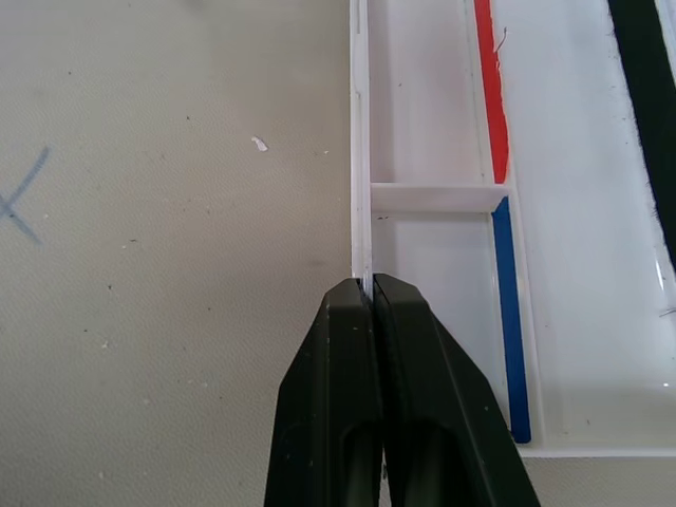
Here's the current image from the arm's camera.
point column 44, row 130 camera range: 128mm
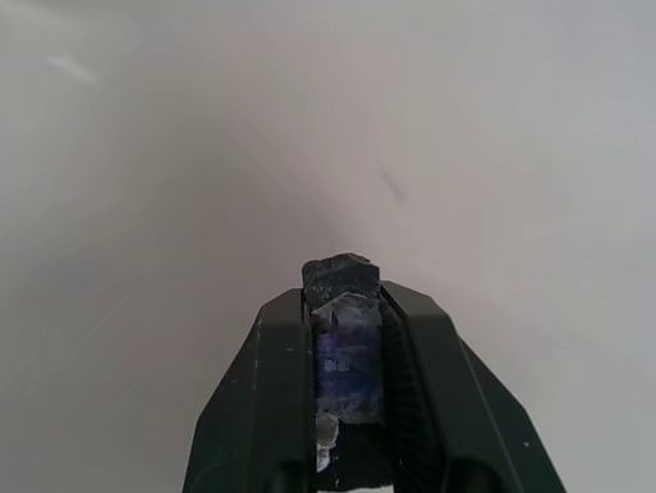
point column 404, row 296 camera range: 85mm
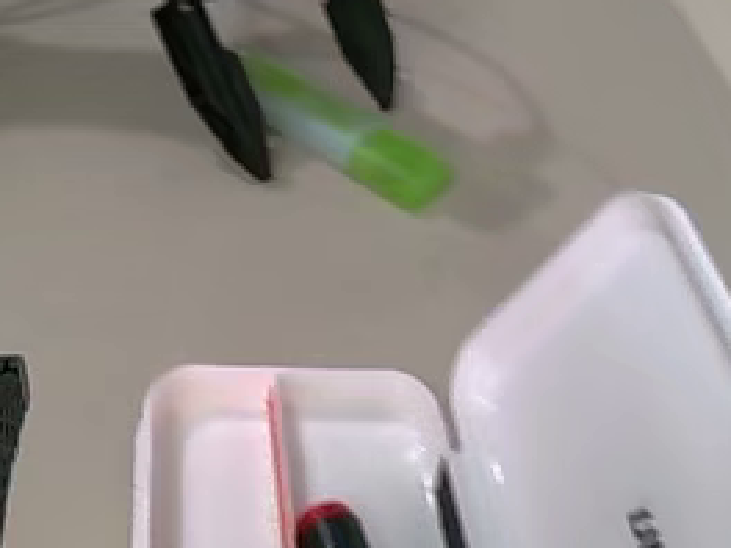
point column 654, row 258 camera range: 261mm
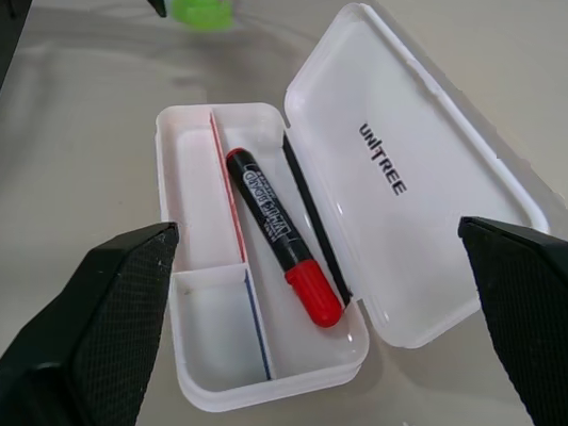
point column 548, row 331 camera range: 69mm
